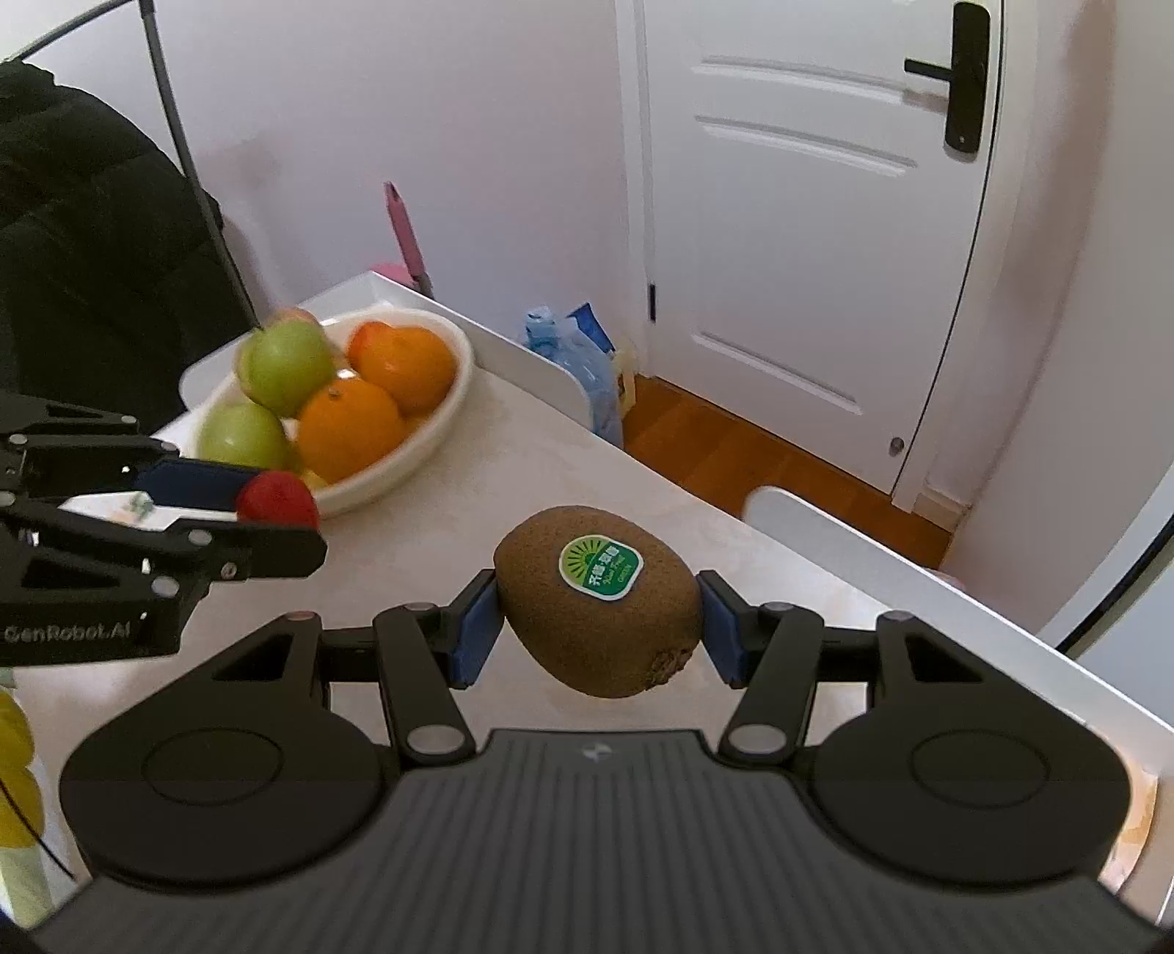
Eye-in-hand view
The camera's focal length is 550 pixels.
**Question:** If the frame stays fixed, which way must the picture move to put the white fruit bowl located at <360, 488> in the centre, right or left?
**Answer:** right

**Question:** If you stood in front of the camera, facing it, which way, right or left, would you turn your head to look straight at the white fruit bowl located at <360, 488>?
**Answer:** right

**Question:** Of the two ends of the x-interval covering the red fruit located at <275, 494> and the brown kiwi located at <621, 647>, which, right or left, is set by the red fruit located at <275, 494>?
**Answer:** left

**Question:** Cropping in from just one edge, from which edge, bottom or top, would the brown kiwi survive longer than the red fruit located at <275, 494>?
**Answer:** top

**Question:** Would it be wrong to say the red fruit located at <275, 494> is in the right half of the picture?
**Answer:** yes

